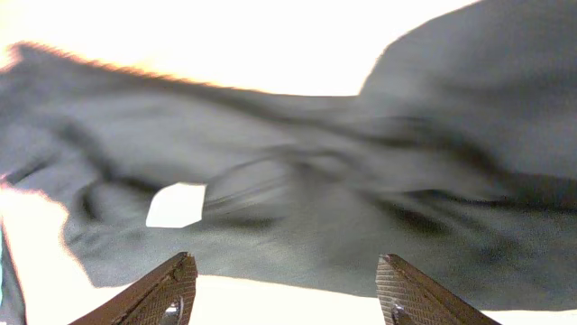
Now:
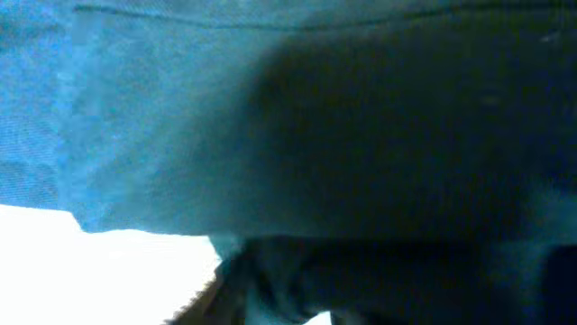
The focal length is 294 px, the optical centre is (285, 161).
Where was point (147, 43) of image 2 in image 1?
[166, 169]
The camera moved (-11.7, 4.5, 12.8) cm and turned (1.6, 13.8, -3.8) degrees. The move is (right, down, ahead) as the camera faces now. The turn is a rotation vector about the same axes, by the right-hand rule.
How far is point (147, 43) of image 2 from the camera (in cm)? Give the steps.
Match in image 1: (166, 169)
Lens distortion: small
With the camera's turn undone = (166, 169) rotated by (-1.6, -13.8, 3.8) degrees = (72, 167)
Disparity in y = 167 − 43 = 124 px
Pixels from centre = 167 − 161 = 6 px
Depth = (focal length × move down − pixels from centre × move ahead) / disparity = (294 × 4.5 − 6 × 12.8) / 124 = (1323 − 76.8) / 124 = 1246.2 / 124 = 10.1 cm
